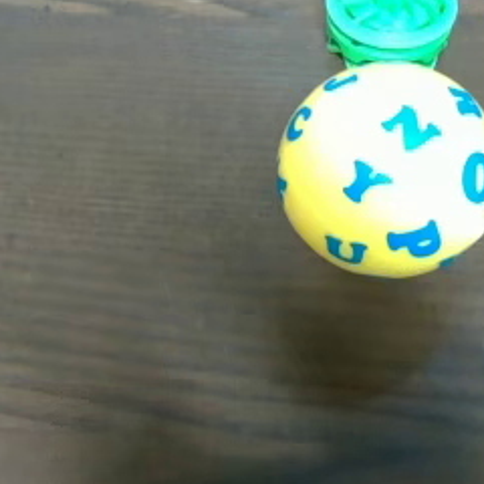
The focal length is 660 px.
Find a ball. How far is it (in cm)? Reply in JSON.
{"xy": [390, 148], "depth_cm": 16.8}
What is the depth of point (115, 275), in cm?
21.7
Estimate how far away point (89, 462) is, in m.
0.185
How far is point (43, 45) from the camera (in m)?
0.276
